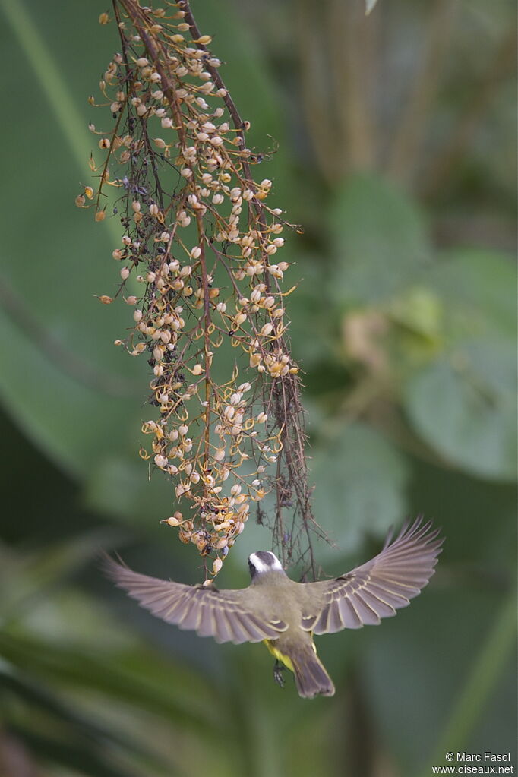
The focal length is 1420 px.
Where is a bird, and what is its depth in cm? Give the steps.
Pixel: (295, 603)
Edges: (145, 608), (427, 582)
Size in the image = √((427 - 145)² + (608 - 582)²) = 283 px
Real size ≈ 21.5 cm
Distance = focal length × real size / size in the image = 1420 × 21.5 / 283 = 107.9 cm
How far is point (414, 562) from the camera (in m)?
1.06
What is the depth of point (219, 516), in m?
1.02
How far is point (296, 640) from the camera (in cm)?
110.5
